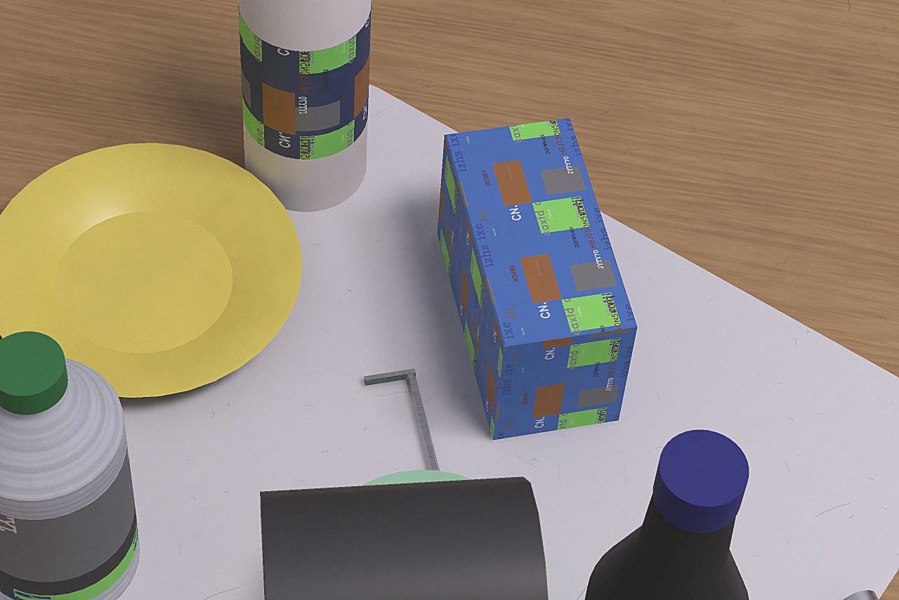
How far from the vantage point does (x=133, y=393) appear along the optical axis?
1.003 meters

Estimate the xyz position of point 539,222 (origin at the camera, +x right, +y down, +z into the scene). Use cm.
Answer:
(4.0, -3.5, 99.7)

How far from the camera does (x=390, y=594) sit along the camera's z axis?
47.7 cm

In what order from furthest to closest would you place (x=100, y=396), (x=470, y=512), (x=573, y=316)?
1. (x=573, y=316)
2. (x=100, y=396)
3. (x=470, y=512)

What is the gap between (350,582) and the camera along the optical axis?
477 mm

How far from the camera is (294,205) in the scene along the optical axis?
1.086m

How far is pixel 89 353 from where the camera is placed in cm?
102.4

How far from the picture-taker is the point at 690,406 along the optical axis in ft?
3.391

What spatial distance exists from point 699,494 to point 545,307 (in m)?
0.246

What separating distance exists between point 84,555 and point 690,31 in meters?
0.453

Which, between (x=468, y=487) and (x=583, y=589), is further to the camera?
(x=583, y=589)

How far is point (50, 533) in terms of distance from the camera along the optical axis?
891mm

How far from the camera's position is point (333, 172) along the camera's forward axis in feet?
3.515

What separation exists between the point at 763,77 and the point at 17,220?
38.8 centimetres

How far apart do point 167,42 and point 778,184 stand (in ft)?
1.051

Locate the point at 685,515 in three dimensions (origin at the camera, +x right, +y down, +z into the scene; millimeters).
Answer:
(78, 71, 739)

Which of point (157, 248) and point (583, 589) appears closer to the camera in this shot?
point (583, 589)
